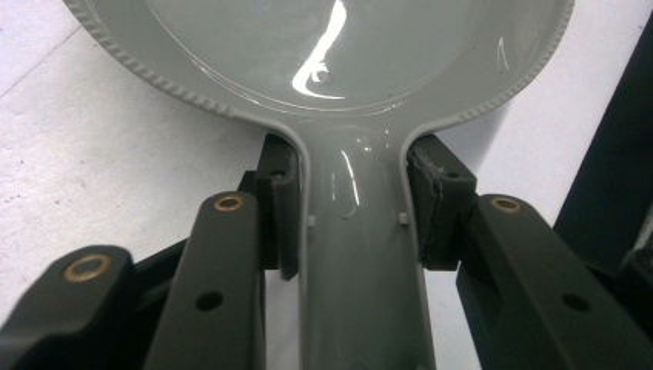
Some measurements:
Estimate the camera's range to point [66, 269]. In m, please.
The camera is 0.059 m from point [66, 269].

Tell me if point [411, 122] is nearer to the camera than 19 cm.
Yep.

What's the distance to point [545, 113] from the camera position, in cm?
I'd say 14.8 cm.

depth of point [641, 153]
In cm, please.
Its depth is about 15.0 cm.

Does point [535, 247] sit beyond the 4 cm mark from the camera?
Yep.

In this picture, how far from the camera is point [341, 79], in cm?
Somewhere near 11.9 cm.

